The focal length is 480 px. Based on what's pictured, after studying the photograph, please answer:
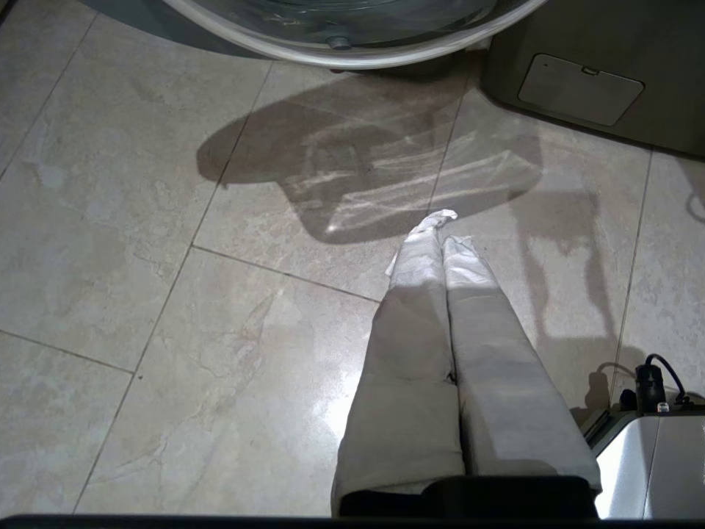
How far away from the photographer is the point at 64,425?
698 millimetres

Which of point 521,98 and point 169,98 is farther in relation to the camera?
point 169,98

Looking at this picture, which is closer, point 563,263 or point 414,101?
point 563,263

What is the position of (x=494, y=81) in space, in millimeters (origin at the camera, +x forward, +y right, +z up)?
(756, 230, 296)

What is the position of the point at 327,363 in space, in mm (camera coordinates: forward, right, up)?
(699, -35, -144)

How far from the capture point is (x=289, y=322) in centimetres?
71.9

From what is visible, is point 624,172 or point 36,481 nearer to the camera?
point 36,481

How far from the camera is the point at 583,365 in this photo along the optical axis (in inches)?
26.48

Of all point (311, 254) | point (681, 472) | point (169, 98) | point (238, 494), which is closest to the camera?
point (681, 472)

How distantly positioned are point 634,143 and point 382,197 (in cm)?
44.0

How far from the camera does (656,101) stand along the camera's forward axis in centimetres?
65.6

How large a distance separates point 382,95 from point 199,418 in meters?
0.586

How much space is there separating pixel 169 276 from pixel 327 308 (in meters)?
0.246

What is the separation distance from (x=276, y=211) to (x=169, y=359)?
271 millimetres

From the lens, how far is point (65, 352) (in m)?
0.728

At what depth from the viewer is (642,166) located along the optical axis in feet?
2.481

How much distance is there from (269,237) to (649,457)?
0.574 metres

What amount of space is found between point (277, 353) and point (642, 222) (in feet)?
1.997

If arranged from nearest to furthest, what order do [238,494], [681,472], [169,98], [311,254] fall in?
[681,472] → [238,494] → [311,254] → [169,98]

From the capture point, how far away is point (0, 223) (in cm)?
78.9

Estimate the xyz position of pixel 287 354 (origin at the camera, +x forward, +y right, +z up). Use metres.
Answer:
(0.706, -0.093, -0.131)

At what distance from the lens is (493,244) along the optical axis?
2.407ft

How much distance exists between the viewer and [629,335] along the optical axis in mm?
680
